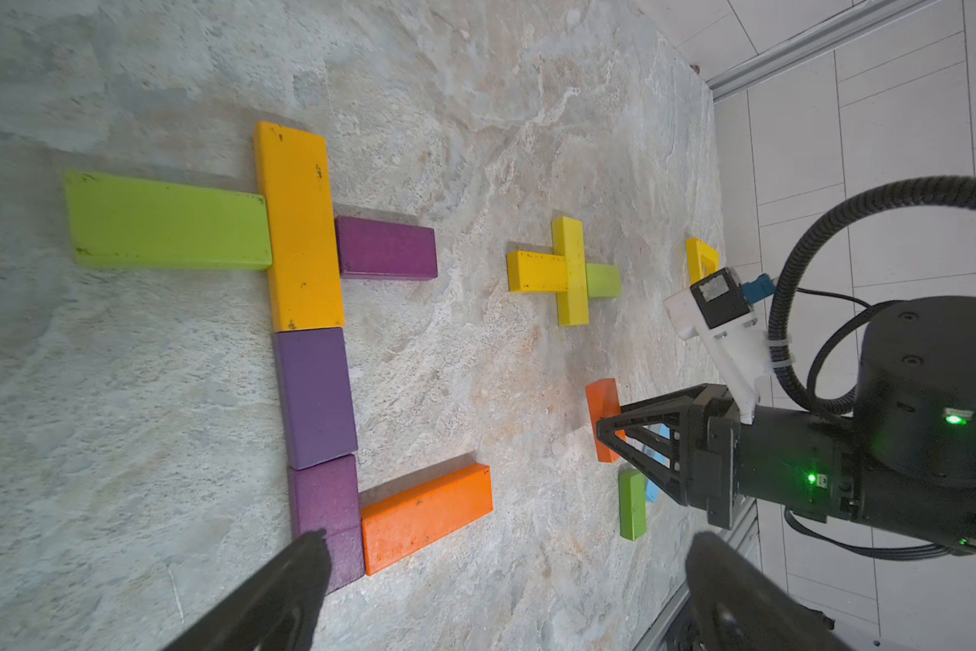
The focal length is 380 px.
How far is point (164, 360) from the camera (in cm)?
15.1
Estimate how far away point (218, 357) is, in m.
0.163
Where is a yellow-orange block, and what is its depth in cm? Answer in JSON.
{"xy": [296, 226], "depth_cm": 17.5}
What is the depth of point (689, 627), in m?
0.455
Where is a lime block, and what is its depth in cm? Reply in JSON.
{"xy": [166, 221], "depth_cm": 14.3}
